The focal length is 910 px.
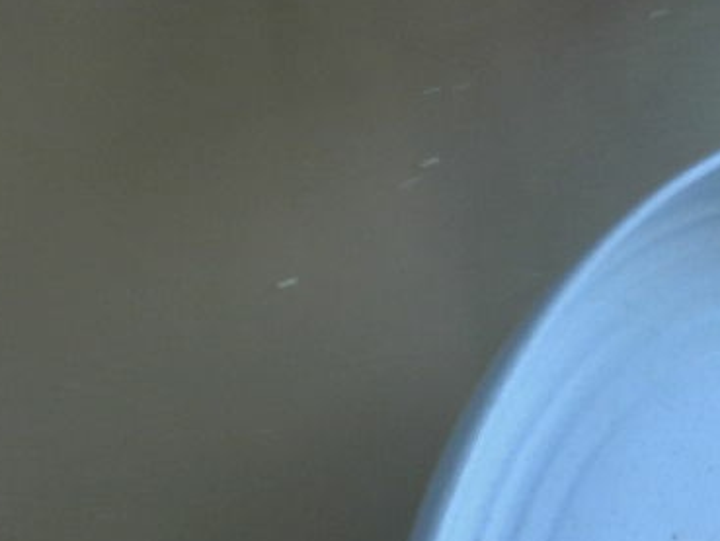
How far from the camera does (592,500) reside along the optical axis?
0.20m

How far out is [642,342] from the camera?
20.1 cm

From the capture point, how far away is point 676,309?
0.20 meters

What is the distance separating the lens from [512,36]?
276 mm

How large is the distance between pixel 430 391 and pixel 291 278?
2.03 inches

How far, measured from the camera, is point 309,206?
26.0cm

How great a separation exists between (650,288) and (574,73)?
103 mm

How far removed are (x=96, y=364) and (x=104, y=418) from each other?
1.5cm

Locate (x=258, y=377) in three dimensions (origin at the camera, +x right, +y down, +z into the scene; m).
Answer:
(-0.028, 0.030, 0.252)

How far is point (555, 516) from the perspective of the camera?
19.5cm

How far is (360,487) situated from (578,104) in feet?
0.43

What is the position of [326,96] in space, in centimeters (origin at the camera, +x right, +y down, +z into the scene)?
(-1.0, -5.0, 26.3)

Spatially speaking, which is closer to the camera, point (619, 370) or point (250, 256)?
point (619, 370)

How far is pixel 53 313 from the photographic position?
243 millimetres

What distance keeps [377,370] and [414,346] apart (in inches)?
0.51

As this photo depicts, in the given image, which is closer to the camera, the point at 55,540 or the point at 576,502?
the point at 576,502

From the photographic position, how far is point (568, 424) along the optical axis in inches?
7.66

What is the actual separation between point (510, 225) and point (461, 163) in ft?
0.08

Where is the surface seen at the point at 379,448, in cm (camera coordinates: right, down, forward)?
(0.5, 5.0, 25.7)

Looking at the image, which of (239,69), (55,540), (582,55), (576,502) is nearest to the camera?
(576,502)

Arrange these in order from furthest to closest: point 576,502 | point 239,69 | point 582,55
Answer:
point 582,55 > point 239,69 > point 576,502

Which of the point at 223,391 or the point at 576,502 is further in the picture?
the point at 223,391

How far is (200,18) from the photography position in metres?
0.26
